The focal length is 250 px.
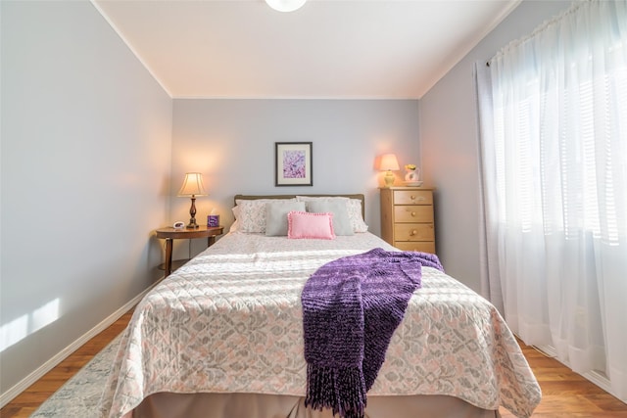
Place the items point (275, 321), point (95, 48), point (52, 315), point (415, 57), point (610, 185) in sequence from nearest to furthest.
point (275, 321) → point (610, 185) → point (52, 315) → point (95, 48) → point (415, 57)

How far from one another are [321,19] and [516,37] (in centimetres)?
148

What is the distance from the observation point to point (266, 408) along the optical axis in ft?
3.14

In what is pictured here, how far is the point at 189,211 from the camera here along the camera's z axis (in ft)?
10.4

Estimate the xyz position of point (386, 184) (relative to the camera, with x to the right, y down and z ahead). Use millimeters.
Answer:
(957, -321, 3225)

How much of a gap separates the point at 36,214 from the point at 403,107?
3.71m

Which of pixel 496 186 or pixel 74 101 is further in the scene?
pixel 496 186

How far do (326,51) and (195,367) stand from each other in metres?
2.60

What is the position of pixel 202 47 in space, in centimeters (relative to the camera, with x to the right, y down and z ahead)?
(-102, -149, 226)

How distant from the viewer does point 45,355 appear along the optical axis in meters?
1.48

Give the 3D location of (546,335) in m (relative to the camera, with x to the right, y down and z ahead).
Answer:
(1.54, 0.83, 1.62)

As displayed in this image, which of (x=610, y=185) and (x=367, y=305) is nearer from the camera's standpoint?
(x=367, y=305)

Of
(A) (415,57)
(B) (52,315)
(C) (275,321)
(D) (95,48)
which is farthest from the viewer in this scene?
(A) (415,57)

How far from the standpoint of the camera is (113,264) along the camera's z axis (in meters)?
2.08

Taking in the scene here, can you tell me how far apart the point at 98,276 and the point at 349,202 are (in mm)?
2382

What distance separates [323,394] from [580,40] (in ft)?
7.28

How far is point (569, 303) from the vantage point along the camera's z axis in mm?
1404

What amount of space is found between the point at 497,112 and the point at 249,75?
2.43m

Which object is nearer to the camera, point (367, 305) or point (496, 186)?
point (367, 305)

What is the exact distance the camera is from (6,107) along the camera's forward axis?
1.23 meters

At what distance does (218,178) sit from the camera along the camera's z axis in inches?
127

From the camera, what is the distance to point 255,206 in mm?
2848

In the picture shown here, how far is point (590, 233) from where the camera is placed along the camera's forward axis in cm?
136
